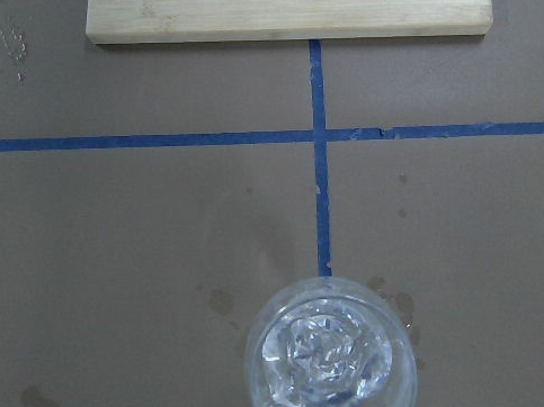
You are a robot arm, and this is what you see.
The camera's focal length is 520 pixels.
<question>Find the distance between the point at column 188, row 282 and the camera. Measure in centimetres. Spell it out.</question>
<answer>forty centimetres</answer>
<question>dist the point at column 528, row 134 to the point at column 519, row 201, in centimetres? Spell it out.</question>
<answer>six centimetres</answer>
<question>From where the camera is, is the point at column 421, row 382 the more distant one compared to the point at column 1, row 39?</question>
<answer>nope</answer>
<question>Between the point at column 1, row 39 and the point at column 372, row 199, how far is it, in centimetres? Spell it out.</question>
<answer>thirty-four centimetres</answer>
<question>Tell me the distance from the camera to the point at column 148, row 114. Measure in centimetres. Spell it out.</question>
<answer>forty-three centimetres</answer>
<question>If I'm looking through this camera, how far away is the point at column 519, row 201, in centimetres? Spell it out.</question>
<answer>forty centimetres</answer>
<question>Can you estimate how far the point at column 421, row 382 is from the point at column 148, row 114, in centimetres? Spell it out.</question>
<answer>thirty centimetres</answer>
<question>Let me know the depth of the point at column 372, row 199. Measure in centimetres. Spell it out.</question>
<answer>forty centimetres</answer>
